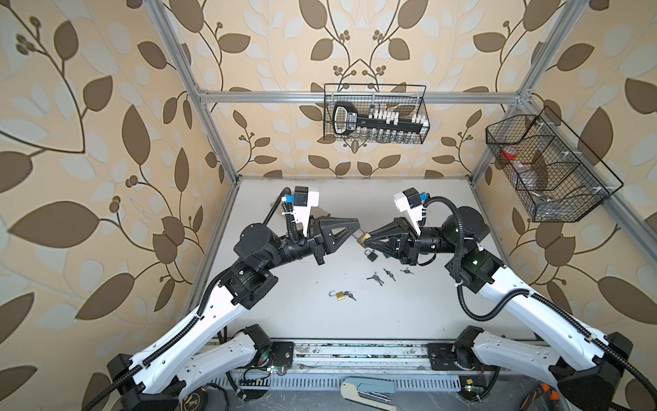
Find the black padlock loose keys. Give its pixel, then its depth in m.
(375, 276), 0.909 m
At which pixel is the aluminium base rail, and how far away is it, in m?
(319, 365), 0.739 m
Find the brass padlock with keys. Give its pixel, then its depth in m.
(339, 296), 0.862 m
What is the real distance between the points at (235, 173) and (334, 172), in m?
0.493
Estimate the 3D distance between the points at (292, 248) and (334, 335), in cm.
45.5
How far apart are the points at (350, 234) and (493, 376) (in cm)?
62.7
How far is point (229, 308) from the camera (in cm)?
44.6
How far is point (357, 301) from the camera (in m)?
0.860
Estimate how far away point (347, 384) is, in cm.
67.7
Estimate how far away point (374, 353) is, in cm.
76.4
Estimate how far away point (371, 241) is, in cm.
52.6
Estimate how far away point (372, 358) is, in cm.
75.6
